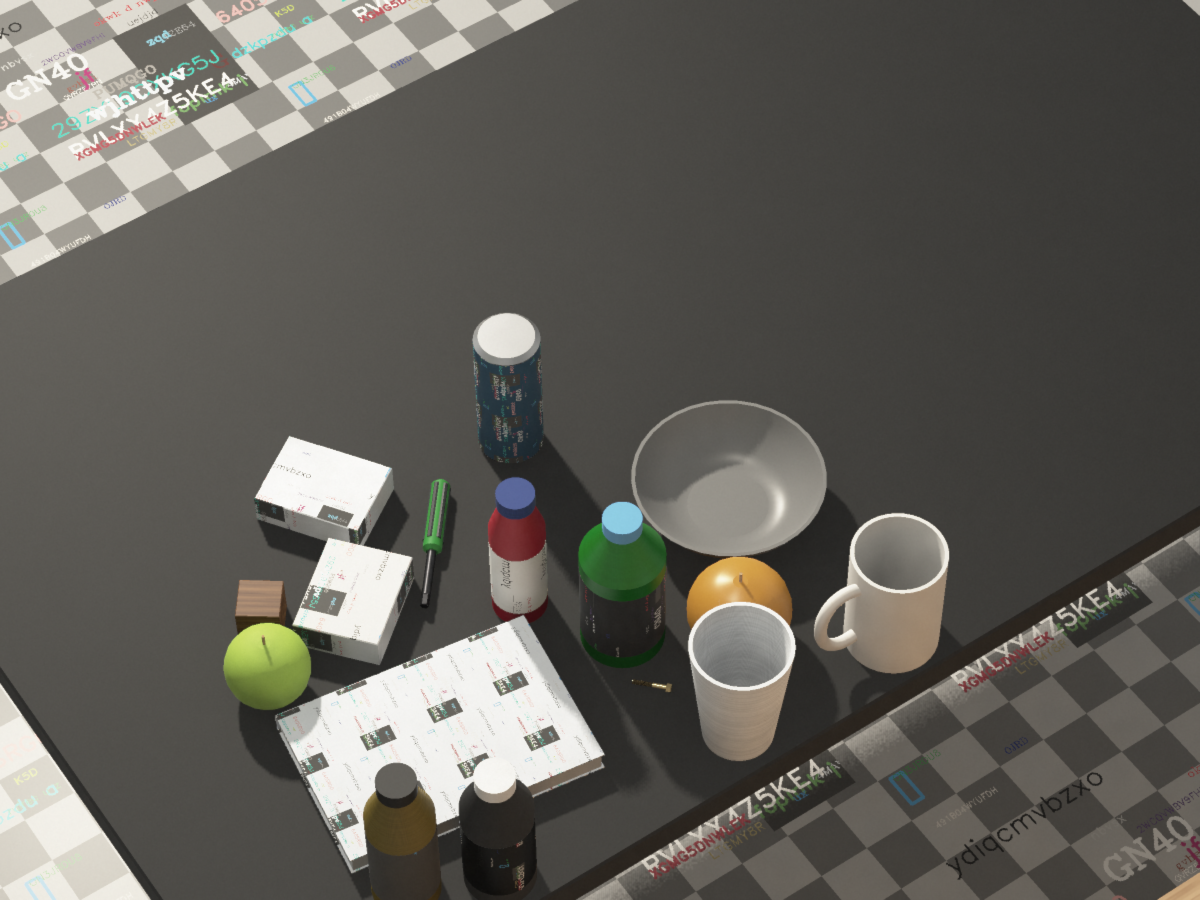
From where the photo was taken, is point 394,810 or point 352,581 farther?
point 352,581

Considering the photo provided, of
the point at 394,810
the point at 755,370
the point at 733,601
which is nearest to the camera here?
the point at 394,810

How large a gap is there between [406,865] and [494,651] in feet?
0.773

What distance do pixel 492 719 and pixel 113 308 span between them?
1.750 feet

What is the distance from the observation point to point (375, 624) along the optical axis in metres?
2.669

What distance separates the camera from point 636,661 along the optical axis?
267.3 cm

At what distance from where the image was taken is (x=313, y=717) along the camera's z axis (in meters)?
2.630

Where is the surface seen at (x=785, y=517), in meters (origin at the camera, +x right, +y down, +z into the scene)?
(0.147, 0.054, 2.753)

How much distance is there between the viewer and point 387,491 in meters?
2.769

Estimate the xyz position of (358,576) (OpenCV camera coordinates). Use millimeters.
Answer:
(-188, 98, 2697)

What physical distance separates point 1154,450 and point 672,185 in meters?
0.482

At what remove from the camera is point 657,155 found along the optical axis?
3.002 metres

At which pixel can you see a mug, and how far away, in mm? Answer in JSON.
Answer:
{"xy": [890, 595], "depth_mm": 2592}

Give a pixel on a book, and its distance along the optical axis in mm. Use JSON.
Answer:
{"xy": [440, 730], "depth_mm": 2622}

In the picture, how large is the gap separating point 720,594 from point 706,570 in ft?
0.107

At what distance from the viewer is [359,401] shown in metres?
2.839

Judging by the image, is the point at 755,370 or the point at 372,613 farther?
the point at 755,370

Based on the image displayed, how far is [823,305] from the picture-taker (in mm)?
2898

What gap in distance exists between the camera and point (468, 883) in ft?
8.361
